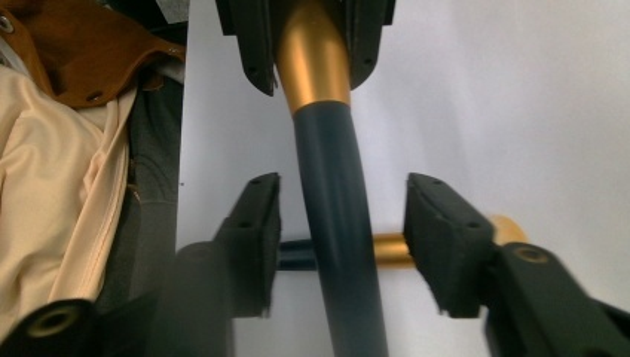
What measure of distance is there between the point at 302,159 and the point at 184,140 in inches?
5.29

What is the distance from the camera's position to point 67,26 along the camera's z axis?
12.09 inches

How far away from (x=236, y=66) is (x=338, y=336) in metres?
0.175

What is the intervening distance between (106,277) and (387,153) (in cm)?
22.4

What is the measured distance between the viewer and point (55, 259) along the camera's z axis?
0.730ft

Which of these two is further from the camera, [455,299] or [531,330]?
[455,299]

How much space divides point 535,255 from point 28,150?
301 mm

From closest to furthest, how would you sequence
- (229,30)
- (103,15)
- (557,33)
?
1. (229,30)
2. (557,33)
3. (103,15)

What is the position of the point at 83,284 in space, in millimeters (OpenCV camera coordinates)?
(-164, 76, 228)

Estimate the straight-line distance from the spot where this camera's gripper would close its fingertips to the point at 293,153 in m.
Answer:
0.081

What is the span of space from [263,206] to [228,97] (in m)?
0.137

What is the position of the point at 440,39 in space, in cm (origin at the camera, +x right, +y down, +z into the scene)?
(7.5, -8.2, 19.1)

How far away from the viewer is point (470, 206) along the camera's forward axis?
77 millimetres

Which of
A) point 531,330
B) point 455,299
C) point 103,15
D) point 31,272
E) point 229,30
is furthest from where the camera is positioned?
point 103,15

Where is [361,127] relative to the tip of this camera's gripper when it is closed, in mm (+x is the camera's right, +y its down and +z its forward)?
(19, -36, 74)

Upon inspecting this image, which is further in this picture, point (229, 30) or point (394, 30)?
point (394, 30)

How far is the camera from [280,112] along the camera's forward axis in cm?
19.4

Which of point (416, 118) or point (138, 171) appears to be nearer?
point (416, 118)

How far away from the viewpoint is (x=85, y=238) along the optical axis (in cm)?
22.8

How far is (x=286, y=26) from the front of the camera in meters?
0.097

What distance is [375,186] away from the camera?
17.8cm

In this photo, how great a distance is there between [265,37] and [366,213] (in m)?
0.059

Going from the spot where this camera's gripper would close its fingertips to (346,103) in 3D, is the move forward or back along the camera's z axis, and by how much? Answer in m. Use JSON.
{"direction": "back", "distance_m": 0.020}

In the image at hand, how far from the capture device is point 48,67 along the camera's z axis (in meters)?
0.283

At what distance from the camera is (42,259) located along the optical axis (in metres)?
0.217

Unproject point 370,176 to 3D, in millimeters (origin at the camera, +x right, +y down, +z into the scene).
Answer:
(31, -1, 180)

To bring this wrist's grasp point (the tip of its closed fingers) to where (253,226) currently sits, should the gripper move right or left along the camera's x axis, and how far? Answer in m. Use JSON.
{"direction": "left", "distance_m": 0.023}
